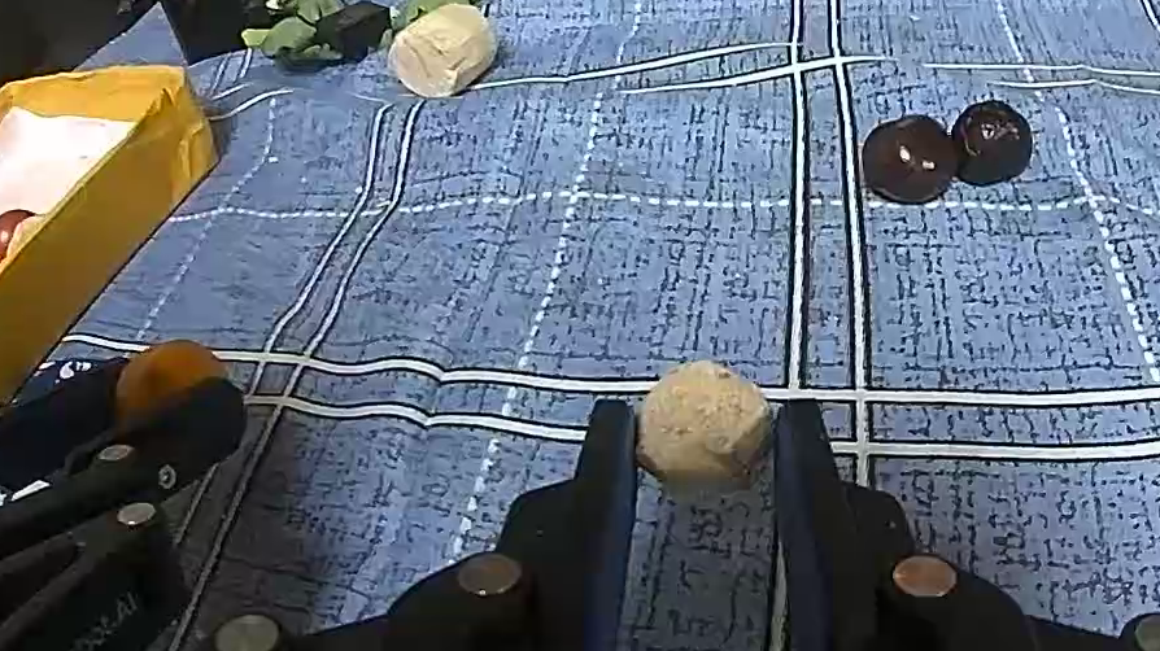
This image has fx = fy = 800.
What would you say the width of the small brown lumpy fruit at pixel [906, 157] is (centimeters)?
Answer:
About 2.8 centimeters
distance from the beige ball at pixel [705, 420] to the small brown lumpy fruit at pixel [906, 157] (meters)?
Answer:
About 0.129 meters
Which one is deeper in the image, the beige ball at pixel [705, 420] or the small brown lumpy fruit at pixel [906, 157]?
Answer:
The small brown lumpy fruit
